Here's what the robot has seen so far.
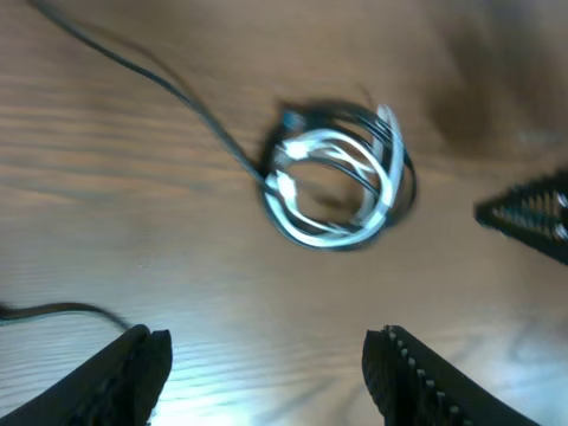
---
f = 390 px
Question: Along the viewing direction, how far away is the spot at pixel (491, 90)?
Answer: 45.0 centimeters

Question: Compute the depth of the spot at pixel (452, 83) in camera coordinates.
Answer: 42.5 centimeters

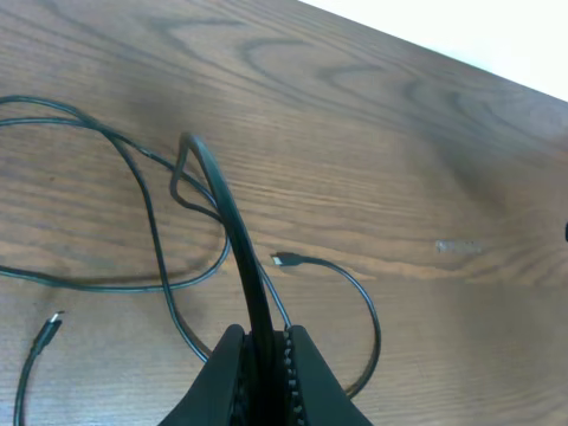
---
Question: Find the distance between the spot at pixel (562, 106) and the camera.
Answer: 74.4 centimeters

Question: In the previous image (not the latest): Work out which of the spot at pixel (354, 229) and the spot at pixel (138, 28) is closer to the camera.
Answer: The spot at pixel (138, 28)

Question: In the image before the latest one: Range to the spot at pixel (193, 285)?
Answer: 31.0 centimeters

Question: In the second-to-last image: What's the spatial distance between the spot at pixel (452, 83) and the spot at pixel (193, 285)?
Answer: 34.6 centimeters

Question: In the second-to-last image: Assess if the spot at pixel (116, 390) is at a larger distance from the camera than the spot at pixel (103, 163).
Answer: Nope

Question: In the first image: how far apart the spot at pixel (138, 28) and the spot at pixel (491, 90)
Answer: 38.6 centimeters

